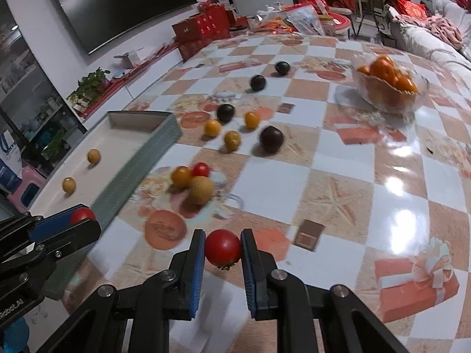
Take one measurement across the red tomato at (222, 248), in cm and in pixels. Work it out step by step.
Physical size: about 2.1 cm
Endpoints: (211, 263), (234, 234)
Size in pixels = sqrt((234 - 211)^2 + (263 - 234)^2) = 37 px
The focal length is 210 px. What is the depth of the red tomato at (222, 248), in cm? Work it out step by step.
Distance from the camera = focal length * physical size / size in pixels = 210 * 2.1 / 37 = 11.9 cm
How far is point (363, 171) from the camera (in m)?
0.164
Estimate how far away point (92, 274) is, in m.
0.177
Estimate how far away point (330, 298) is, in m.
0.062
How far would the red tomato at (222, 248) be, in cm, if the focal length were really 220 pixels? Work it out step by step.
Distance from the camera = focal length * physical size / size in pixels = 220 * 2.1 / 37 = 12.5 cm
